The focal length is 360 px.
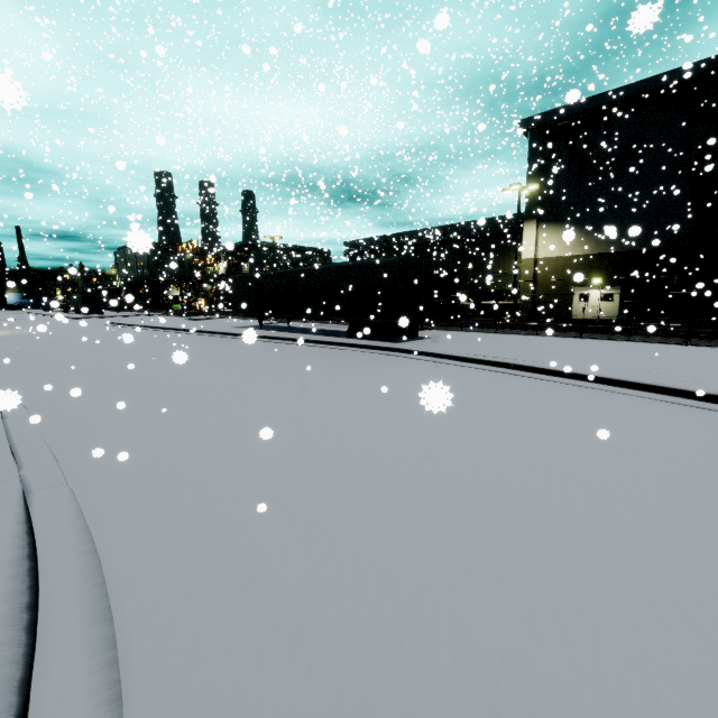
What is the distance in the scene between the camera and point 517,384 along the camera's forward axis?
362 inches

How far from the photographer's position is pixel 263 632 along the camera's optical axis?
2.47 m

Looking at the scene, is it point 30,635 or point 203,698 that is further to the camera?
point 30,635

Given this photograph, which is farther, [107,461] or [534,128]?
[534,128]

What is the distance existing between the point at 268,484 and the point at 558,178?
33.0m

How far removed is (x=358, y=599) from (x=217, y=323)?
30.6 meters

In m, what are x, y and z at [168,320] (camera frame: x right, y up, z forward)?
(-19.48, 3.97, 36.78)

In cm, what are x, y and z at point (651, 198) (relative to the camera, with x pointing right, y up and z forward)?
(2007, 1106, 2466)

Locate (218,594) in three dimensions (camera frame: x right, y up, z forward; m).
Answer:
(-1.10, -1.83, 2.80)

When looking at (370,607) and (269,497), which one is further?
(269,497)

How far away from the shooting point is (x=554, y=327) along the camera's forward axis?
67.7 ft

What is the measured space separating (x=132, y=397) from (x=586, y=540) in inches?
366

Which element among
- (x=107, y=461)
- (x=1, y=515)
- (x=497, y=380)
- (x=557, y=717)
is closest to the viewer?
(x=557, y=717)

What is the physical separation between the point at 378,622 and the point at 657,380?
8681 mm

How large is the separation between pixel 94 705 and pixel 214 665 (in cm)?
61

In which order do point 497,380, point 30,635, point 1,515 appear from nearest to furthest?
point 30,635 < point 1,515 < point 497,380

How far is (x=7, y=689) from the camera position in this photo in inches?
73.7

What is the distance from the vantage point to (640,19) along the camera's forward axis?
2.52 m

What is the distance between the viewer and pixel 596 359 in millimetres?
10906

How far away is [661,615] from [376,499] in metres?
2.46

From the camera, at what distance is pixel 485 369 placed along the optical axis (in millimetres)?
10938

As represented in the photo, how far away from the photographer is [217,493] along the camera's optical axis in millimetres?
4266

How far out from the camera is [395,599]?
8.91ft
